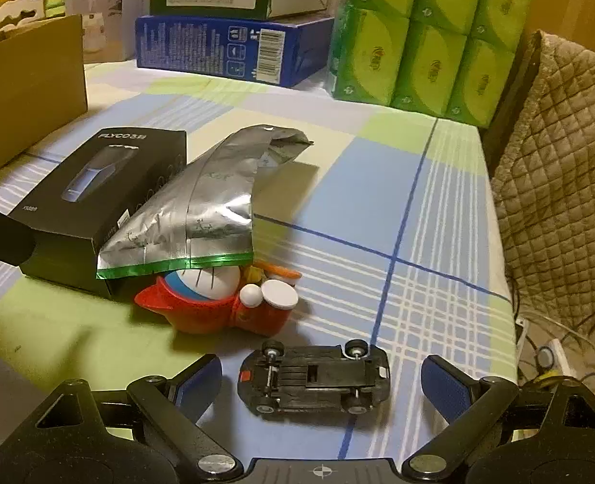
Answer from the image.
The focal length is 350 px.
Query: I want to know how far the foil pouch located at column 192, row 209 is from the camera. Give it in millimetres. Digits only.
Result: 162
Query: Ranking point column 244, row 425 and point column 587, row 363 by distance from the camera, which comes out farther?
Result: point column 587, row 363
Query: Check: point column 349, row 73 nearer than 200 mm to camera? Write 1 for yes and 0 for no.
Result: 0
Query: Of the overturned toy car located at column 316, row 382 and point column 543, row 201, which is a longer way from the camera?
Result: point column 543, row 201
